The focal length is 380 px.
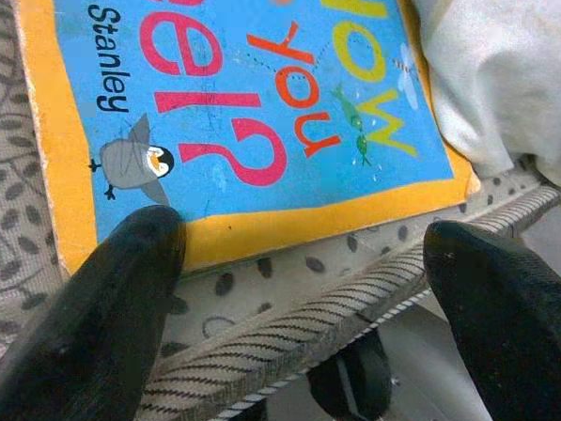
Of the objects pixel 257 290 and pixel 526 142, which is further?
pixel 526 142

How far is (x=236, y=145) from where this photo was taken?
0.117m

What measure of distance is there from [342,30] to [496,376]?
0.132m

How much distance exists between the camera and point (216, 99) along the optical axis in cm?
11.7

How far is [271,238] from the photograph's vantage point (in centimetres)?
11.7

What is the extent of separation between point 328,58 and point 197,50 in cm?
5.2

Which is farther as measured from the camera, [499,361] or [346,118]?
[346,118]

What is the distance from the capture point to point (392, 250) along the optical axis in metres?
0.143

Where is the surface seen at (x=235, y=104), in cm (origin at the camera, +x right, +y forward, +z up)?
(-1.4, 11.9, 3.3)

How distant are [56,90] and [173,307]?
0.208 ft

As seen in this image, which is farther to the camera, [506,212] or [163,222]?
[506,212]

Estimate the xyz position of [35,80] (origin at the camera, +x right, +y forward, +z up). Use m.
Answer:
(-0.061, 0.094, 0.032)

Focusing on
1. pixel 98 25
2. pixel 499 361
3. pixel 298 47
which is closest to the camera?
pixel 499 361

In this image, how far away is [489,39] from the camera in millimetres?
146

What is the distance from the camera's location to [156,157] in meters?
0.104

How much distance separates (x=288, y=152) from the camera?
0.125 m

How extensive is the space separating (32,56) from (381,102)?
0.393ft

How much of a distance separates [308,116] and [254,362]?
3.19 inches

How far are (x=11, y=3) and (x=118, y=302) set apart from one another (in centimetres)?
8.5

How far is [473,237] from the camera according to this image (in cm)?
8.3

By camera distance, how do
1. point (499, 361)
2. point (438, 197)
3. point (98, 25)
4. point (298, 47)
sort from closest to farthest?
point (499, 361), point (98, 25), point (298, 47), point (438, 197)

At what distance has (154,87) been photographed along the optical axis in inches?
4.24

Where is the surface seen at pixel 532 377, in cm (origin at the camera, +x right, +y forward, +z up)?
(4.1, 6.2, -2.7)
